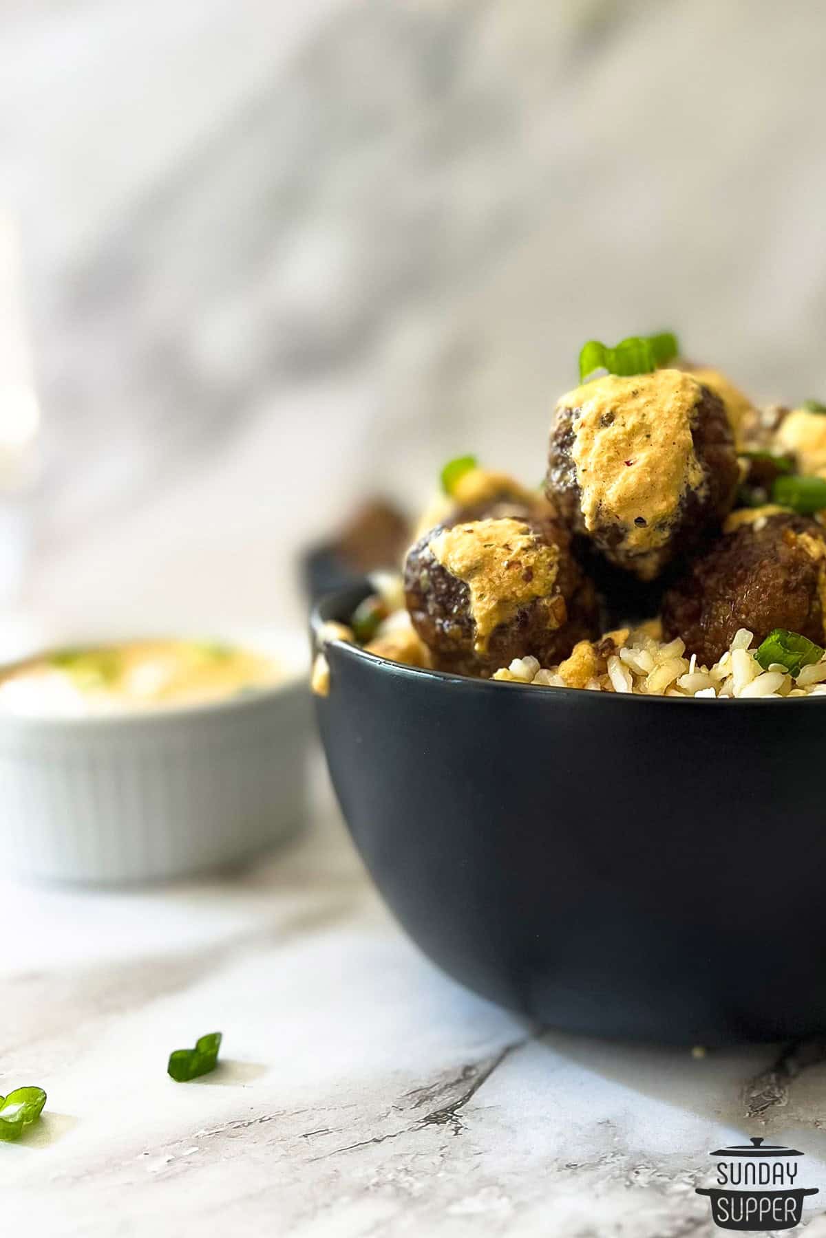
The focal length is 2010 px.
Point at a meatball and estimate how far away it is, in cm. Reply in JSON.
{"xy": [643, 467], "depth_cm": 36.0}
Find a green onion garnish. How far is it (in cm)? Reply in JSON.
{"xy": [629, 354], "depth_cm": 38.1}
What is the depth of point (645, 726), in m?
0.343
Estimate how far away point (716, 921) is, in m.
0.351
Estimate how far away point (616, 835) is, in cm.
35.0
